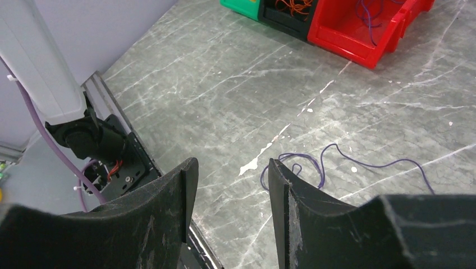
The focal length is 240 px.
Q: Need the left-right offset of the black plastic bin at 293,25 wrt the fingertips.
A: 9.3 cm to the right.
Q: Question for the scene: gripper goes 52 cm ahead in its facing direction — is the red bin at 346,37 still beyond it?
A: No.
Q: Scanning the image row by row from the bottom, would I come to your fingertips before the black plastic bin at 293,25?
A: Yes.
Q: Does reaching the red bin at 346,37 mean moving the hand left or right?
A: Right.
